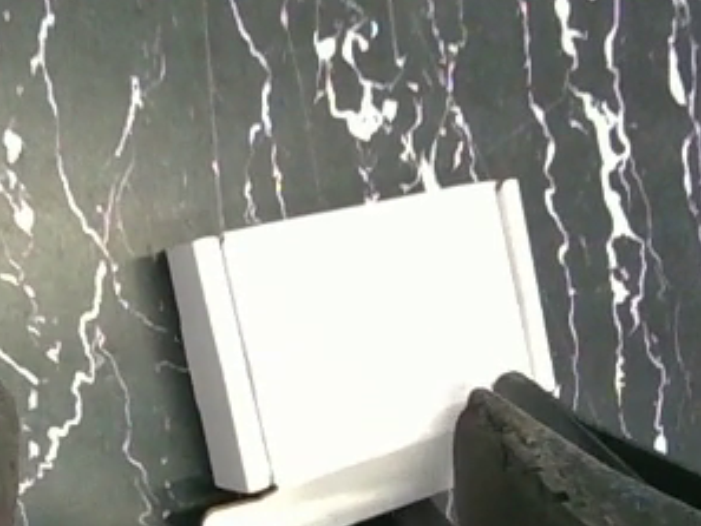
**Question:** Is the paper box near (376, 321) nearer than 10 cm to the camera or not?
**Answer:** No.

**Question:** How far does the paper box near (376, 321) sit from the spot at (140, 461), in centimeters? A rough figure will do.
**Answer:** Around 9 cm, point to point.

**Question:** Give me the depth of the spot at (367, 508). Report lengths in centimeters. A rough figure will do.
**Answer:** Around 32 cm.

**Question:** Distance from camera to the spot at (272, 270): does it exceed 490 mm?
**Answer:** No.

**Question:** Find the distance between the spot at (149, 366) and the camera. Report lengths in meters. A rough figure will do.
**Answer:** Its depth is about 0.32 m.

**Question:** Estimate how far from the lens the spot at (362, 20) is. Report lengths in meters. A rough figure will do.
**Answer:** Close to 0.38 m.

